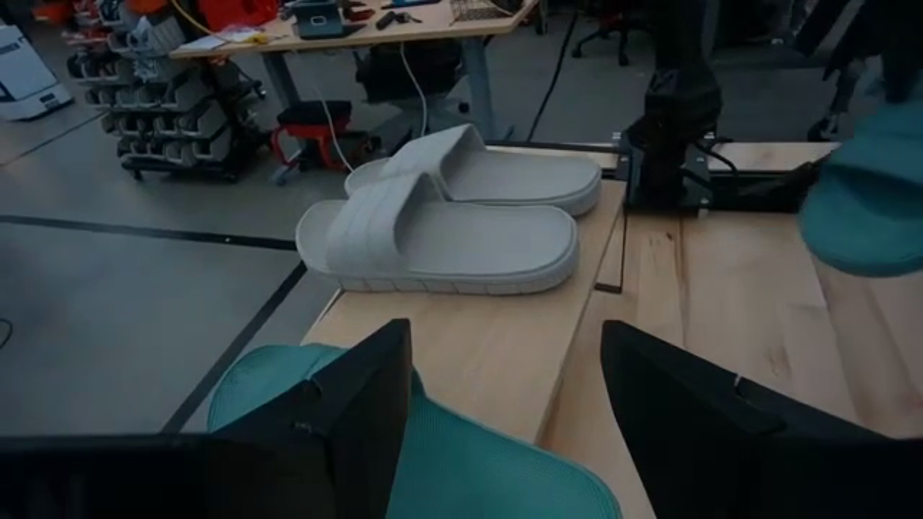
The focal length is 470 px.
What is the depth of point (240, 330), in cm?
184.3
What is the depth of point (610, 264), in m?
0.59
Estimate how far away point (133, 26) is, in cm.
226.4
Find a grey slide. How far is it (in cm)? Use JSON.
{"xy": [485, 178], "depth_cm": 45.2}
